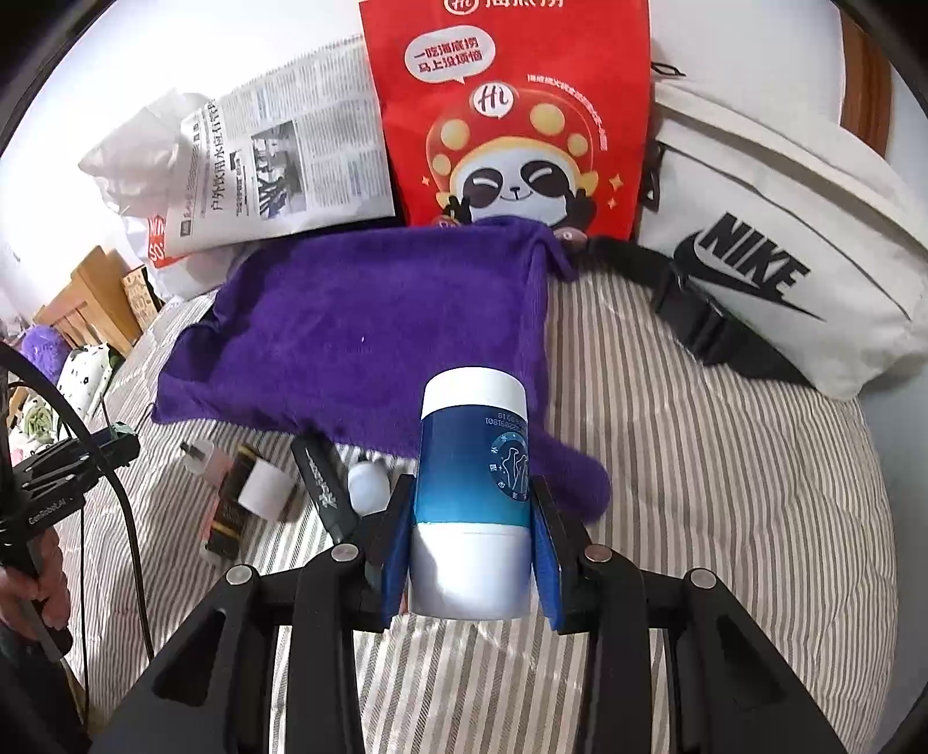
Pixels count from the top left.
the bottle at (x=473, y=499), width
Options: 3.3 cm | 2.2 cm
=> 3.3 cm
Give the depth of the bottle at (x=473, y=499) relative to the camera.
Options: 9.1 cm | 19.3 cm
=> 9.1 cm
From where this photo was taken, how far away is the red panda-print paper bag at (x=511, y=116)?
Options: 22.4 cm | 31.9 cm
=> 22.4 cm
